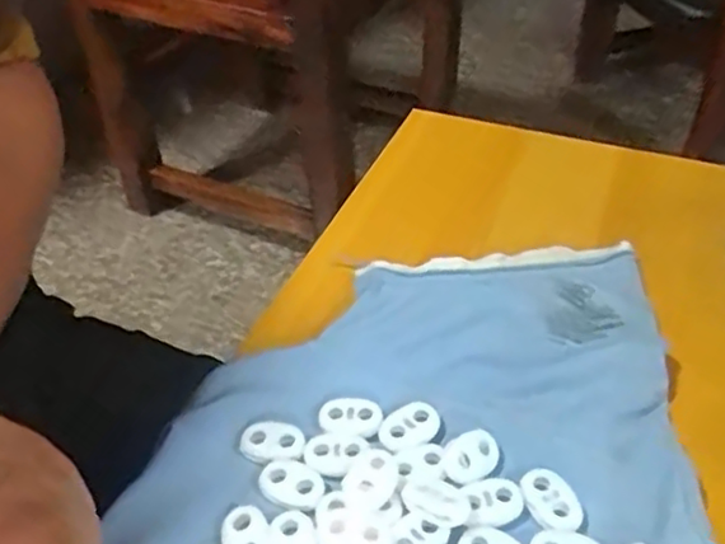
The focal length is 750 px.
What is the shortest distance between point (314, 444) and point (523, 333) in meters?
0.095

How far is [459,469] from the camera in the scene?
0.242m

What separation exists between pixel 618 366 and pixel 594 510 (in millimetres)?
59

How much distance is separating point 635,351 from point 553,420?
0.045 m

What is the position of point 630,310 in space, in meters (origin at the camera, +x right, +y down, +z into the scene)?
(0.106, 0.015, 0.296)

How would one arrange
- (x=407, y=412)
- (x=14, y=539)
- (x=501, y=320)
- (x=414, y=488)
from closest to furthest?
(x=14, y=539), (x=414, y=488), (x=407, y=412), (x=501, y=320)

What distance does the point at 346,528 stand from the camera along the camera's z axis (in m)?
0.222

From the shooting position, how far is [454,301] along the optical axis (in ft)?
1.004

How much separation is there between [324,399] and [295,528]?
51 millimetres

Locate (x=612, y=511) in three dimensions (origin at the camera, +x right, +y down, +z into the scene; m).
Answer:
(0.078, 0.075, 0.235)

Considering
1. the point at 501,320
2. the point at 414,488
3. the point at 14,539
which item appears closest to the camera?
the point at 14,539

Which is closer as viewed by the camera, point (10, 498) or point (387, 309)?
point (10, 498)

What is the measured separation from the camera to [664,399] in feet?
0.871

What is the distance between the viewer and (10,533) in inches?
4.80

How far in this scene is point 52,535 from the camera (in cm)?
12.4

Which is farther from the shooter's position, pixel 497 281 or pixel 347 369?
pixel 497 281

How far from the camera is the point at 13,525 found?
4.84 inches

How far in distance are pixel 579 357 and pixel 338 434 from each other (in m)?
0.095

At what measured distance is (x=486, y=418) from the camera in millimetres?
264

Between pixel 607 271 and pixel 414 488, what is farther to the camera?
pixel 607 271

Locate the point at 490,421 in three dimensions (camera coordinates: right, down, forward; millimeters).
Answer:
(45, 52, 263)

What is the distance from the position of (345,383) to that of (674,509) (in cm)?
11.6

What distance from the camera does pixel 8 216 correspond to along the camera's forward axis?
0.839ft
